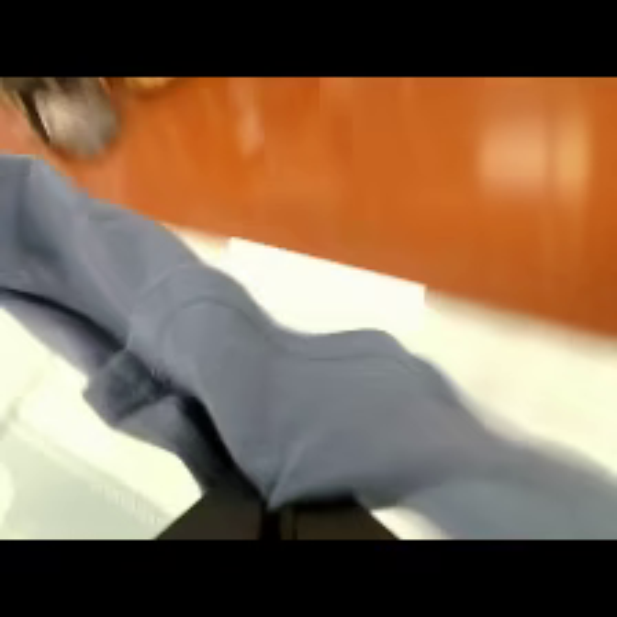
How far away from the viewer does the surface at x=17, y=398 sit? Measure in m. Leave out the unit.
0.923
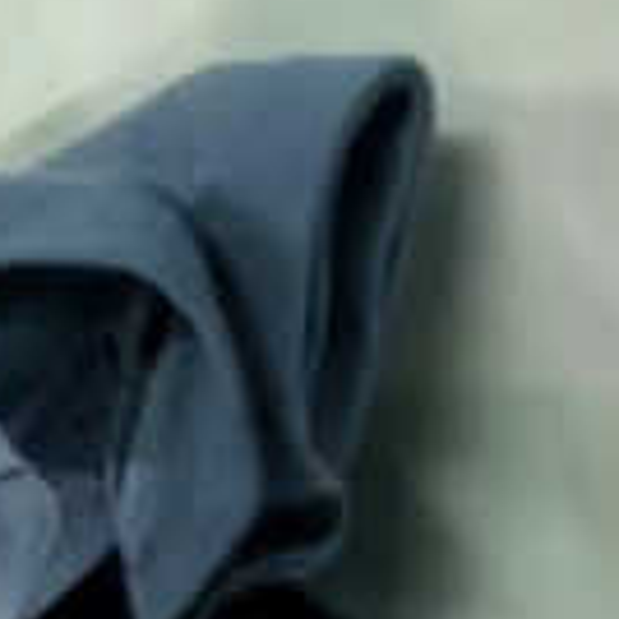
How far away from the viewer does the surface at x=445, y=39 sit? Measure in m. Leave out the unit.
0.136
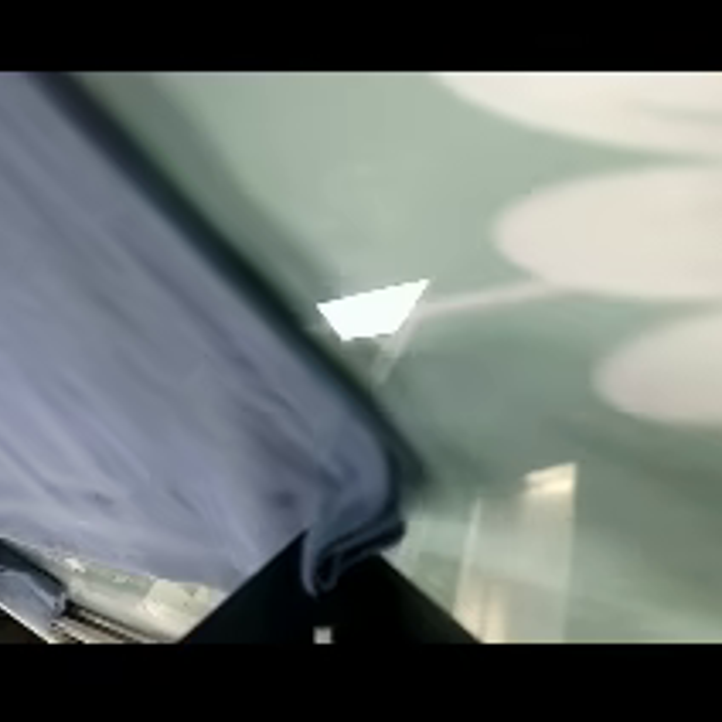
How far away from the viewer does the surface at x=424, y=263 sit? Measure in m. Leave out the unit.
0.120
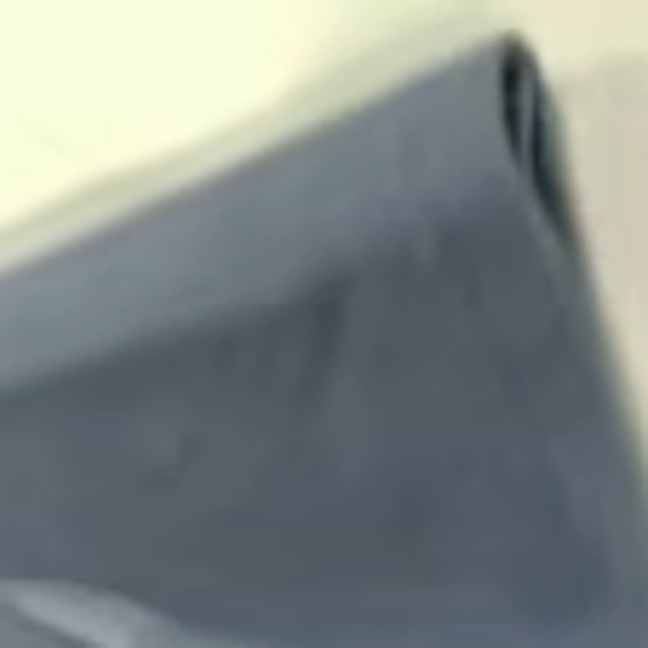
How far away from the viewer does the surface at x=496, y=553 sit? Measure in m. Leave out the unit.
0.216
